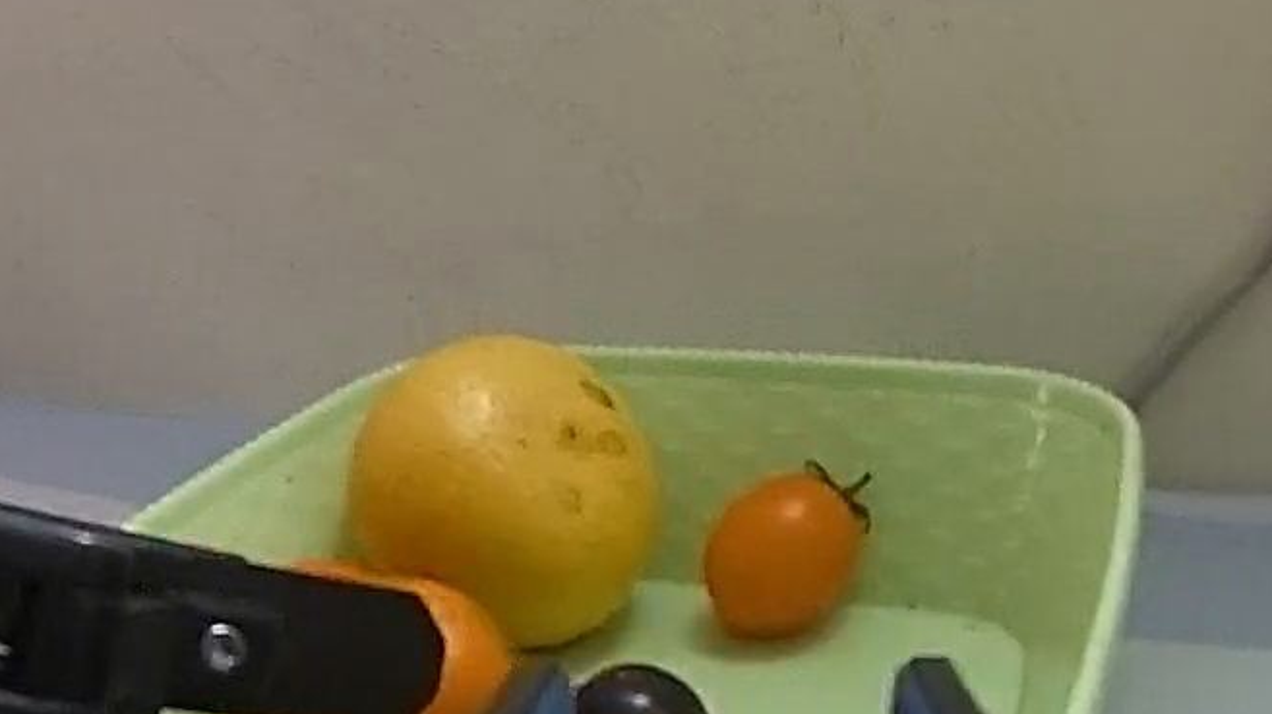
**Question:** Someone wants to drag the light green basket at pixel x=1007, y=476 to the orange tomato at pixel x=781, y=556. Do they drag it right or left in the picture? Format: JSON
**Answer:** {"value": "left"}

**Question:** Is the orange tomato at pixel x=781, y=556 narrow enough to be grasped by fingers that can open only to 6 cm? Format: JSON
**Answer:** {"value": true}

